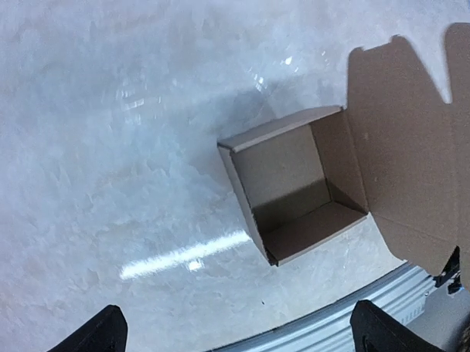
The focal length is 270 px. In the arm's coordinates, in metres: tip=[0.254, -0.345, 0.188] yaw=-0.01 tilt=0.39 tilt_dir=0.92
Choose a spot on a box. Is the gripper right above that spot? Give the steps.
Box: pixel (396, 156)
Spot straight below the gripper: (192, 213)
Offset right in the picture ≈ 0.139 m
Offset up in the picture ≈ 0.057 m
Picture right, in the arm's axes = (cos(yaw), sin(yaw)) = (cos(-0.01), sin(-0.01)) = (1.000, -0.010)
Picture up, in the arm's axes = (-sin(yaw), cos(yaw)) = (0.010, 1.000)
Move = offset right × picture right + offset up × picture up = 0.139 × (1.000, -0.010) + 0.057 × (0.010, 1.000) = (0.140, 0.056) m
New position = tip + move = (0.254, -0.345) + (0.140, 0.056) = (0.394, -0.289) m
Length of the move = √(0.140² + 0.056²) = 0.151 m
Lined up (within 0.02 m)? 0.151 ≥ 0.02, so no
